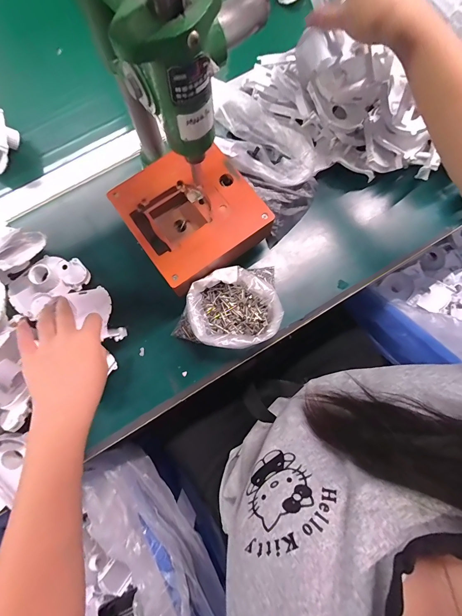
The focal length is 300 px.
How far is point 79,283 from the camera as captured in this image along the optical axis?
0.404m

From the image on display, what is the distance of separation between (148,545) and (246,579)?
350 millimetres

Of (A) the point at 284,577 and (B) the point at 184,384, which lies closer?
(A) the point at 284,577

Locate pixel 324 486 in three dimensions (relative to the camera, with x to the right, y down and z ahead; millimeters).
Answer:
(80, 151, 253)

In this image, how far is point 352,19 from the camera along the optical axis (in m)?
0.309

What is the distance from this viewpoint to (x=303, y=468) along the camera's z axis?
0.899 ft

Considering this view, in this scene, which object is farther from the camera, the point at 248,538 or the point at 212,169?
the point at 212,169

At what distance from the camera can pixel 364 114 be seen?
0.411 meters

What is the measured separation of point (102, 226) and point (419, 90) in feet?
1.357

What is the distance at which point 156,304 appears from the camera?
0.418 meters

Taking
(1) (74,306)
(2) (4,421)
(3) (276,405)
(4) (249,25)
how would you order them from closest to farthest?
(4) (249,25) < (2) (4,421) < (1) (74,306) < (3) (276,405)

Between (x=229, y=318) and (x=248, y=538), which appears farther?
(x=229, y=318)

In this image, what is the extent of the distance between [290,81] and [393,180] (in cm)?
21.1

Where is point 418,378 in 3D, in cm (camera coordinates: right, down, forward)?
(17.3, 6.5, 27.4)

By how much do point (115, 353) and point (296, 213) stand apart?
311 millimetres

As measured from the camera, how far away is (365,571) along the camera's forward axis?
191 mm

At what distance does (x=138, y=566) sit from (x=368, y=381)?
0.471 metres

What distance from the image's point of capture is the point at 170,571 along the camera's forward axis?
1.500 ft

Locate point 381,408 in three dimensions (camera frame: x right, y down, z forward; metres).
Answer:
(0.131, 0.088, 0.259)

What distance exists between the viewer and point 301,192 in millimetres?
413

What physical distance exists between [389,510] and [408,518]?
1.2cm

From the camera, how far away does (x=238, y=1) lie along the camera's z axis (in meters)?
0.222

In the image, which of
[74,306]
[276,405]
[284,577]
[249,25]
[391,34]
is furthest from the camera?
[276,405]
